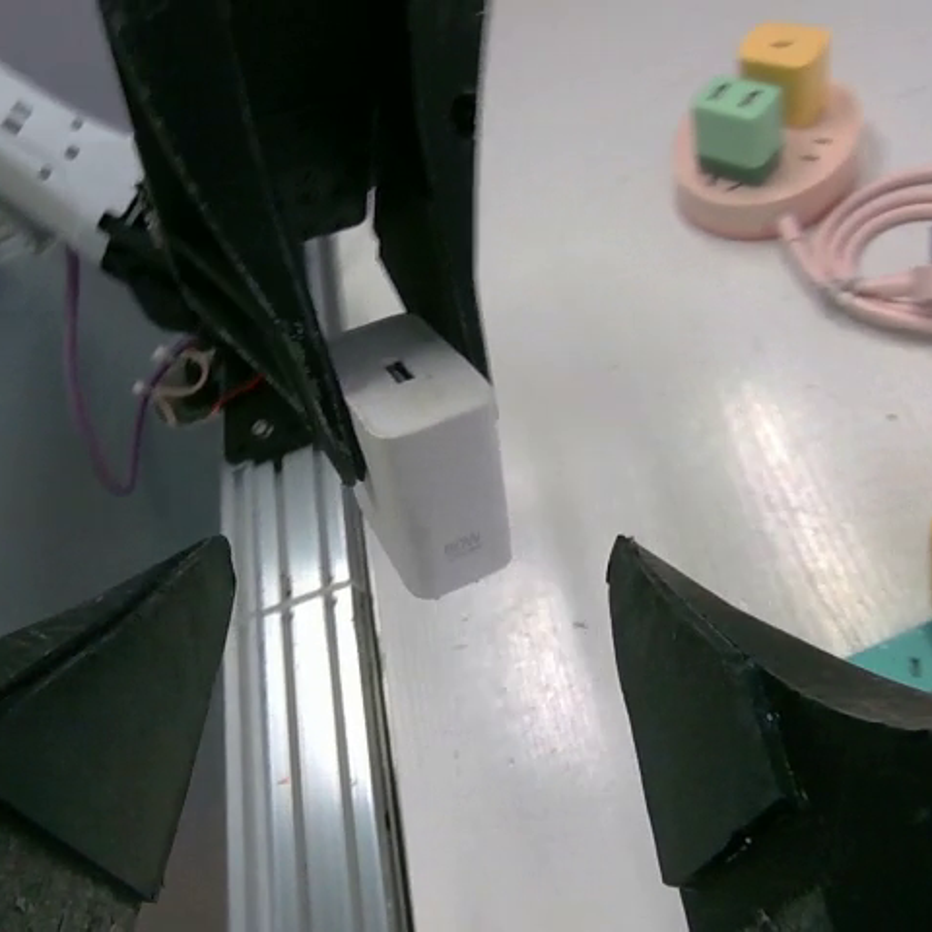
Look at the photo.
<question>Holding the yellow cube @ [781, 53] still, which way must the gripper be shifted, left or right as the camera sees it, to end up at the yellow cube @ [781, 53]?</question>
<answer>Right</answer>
<question>Pulling the yellow cube @ [781, 53] to centre it in the picture: is the trailing edge its right or left side?</question>
<answer>Right</answer>
